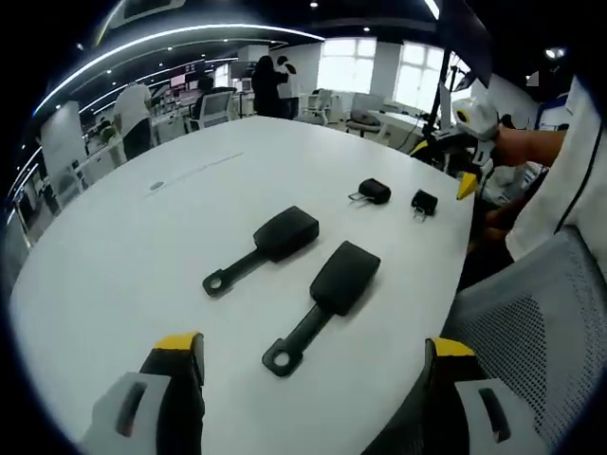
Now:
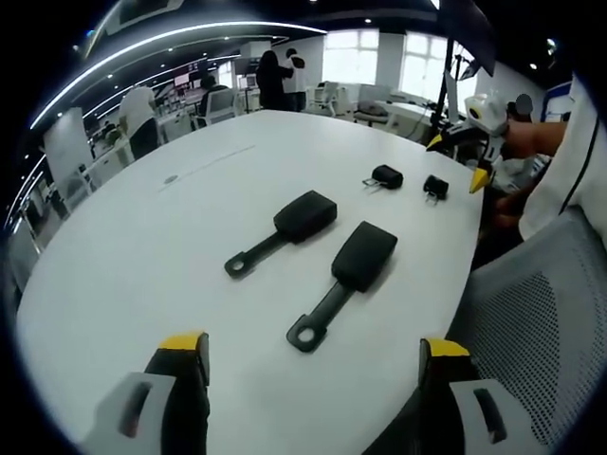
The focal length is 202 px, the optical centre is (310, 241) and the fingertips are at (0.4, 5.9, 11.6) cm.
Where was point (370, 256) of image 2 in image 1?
[351, 278]
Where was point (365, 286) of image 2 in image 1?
[345, 310]
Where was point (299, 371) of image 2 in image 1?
[276, 392]
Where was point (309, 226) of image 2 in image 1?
[289, 244]
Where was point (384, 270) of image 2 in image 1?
[366, 292]
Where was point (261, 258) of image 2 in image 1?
[239, 276]
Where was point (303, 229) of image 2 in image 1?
[282, 248]
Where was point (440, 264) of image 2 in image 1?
[426, 284]
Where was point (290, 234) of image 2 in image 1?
[270, 253]
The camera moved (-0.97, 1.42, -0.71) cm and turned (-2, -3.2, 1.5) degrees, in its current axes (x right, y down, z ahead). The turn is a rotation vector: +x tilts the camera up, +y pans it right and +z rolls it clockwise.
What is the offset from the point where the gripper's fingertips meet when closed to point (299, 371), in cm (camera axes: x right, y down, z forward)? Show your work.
Match in image 1: (276, 392)
Lens distortion: too large to triangulate
Depth by eye ≈ 14.5 cm
Right of the camera ≈ -1.0 cm
Down from the camera ≈ 11.0 cm
From the fingertips = (right, down, depth) - fingertips = (-1.0, 11.0, 14.5) - (0.4, 5.9, 11.6) = (-1.4, 5.1, 2.9) cm
Between the fingers? no
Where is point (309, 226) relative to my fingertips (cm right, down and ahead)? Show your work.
Match in image 1: (289, 244)
Lens distortion: too large to triangulate
Depth by eye ≈ 24.7 cm
Right of the camera = (x - centre x) × depth / focal length = (309 - 310) × 24.7 / 202 = -0.1 cm
Down from the camera = (y - centre y) × depth / focal length = (226 - 241) × 24.7 / 202 = -1.8 cm
From the fingertips = (right, down, depth) - fingertips = (-0.1, -1.8, 24.7) - (0.4, 5.9, 11.6) = (-0.5, -7.7, 13.1) cm
Between the fingers? no
